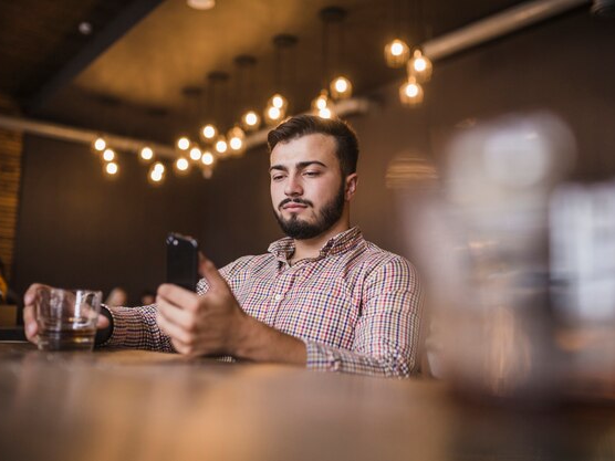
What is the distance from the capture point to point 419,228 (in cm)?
460

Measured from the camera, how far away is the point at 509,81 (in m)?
4.06

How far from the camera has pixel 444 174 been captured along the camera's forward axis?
175 inches

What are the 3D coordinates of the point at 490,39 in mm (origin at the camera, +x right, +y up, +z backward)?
(1264, 1321, -3965)

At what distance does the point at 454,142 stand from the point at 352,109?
3.91 feet

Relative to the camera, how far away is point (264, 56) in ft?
15.0

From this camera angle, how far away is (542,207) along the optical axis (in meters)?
3.68

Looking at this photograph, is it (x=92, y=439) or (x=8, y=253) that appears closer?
(x=92, y=439)

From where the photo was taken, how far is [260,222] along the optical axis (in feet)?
21.0

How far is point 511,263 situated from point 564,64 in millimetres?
1340

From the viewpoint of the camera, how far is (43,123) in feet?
20.3

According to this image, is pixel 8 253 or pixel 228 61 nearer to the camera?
pixel 228 61

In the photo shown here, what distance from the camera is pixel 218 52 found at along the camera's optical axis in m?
4.54

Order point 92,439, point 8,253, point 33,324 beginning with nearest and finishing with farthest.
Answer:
point 92,439 < point 33,324 < point 8,253

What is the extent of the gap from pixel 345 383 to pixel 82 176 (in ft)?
21.8

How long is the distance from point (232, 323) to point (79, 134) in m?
6.11

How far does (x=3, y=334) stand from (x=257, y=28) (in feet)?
10.6

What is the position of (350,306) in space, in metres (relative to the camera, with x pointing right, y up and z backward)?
(0.10, -0.19, -1.40)

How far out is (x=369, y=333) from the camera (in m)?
1.24

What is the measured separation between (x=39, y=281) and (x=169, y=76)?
2.71 m

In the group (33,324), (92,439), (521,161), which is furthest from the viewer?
(521,161)

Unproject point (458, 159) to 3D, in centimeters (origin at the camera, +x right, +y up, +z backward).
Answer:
(114, 53, -433)

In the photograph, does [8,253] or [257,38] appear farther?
[8,253]
